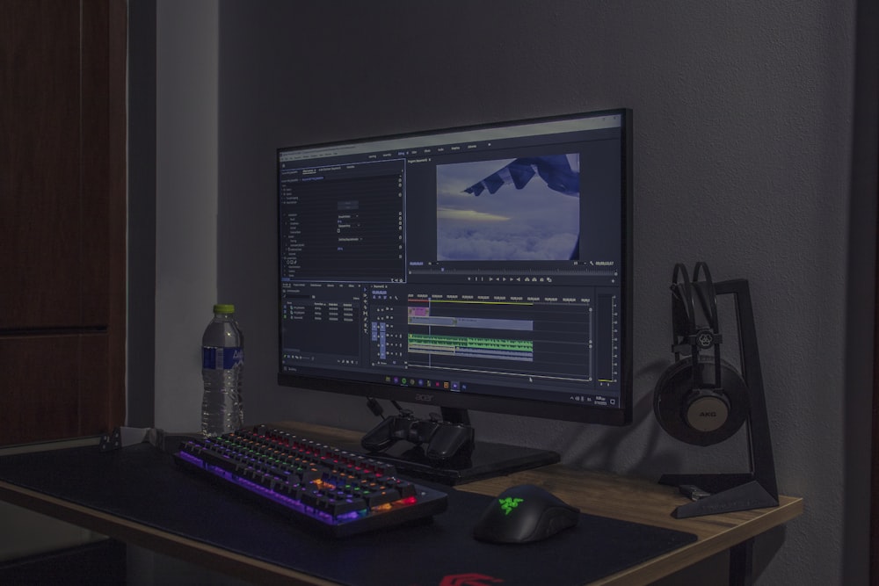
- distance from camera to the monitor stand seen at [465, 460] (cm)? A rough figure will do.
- 169 cm.
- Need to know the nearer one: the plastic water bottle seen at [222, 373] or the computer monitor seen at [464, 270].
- The computer monitor is in front.
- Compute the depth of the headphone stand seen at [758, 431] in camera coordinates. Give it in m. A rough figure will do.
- The depth is 1.54 m.
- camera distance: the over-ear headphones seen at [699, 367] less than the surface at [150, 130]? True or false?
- true
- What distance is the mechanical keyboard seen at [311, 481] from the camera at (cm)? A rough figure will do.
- I'd estimate 148 cm.
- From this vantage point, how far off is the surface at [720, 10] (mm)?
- Maybe 1678 mm.
